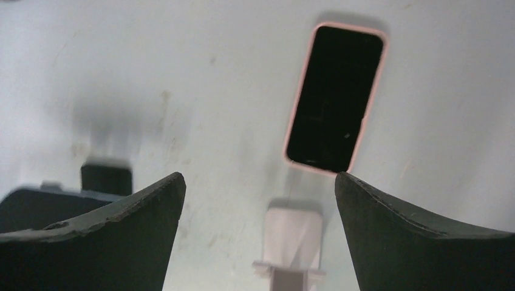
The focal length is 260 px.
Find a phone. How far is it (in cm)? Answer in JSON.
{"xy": [347, 51], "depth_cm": 26.1}
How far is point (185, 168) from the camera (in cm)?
32.2
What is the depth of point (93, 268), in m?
0.070
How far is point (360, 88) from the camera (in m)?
0.264
